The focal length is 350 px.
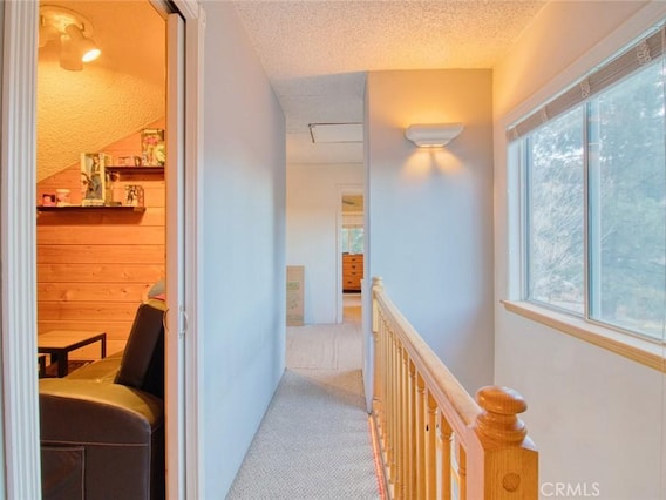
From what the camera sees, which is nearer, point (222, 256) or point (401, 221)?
point (222, 256)

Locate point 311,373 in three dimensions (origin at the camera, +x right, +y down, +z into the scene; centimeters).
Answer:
(-21, 119, 333)

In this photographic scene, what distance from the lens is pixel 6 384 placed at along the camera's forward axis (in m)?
0.58

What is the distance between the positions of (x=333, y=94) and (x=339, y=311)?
3304mm

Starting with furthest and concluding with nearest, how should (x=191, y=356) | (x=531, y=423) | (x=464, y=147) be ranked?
(x=464, y=147), (x=531, y=423), (x=191, y=356)

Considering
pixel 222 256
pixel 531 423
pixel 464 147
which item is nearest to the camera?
pixel 222 256

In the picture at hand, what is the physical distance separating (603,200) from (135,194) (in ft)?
10.1

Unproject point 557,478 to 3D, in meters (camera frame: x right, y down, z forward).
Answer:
(1.16, 1.18, 1.81)

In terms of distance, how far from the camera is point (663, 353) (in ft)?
4.16

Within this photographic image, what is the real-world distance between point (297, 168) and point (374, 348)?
3619 millimetres

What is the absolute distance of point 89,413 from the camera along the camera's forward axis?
1.24 m

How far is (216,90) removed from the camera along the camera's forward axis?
1537 millimetres

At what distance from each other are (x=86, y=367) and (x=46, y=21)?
6.10 feet

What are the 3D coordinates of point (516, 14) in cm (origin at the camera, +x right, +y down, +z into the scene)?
(102, -131, 196)

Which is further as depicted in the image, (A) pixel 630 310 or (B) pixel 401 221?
(B) pixel 401 221

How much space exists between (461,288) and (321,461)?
4.99 ft

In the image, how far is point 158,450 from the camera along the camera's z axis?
134 centimetres

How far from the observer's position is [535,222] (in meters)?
2.33

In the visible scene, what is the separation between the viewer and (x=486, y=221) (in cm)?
262

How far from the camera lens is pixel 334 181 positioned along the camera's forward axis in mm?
5384

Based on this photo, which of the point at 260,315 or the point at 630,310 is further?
the point at 260,315

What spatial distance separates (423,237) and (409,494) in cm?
173

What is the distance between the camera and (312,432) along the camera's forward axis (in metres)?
2.29
